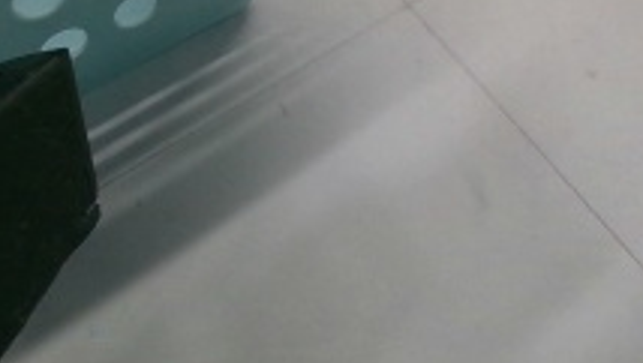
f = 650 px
closest to lens, the spot at pixel (326, 25) or the spot at pixel (235, 277)	The spot at pixel (235, 277)
the spot at pixel (286, 169) → the spot at pixel (338, 67) length	2.8 centimeters
estimated depth of the spot at pixel (560, 223)	14.1 centimeters
measured distance the spot at pixel (226, 268) to the spot at pixel (326, 25)	6.3 centimeters
depth reading for the spot at pixel (286, 169)	14.2 centimeters
sensor-to-spot at pixel (338, 67) distance	15.2 centimeters
camera depth of the spot at pixel (332, 229)	13.8 centimeters
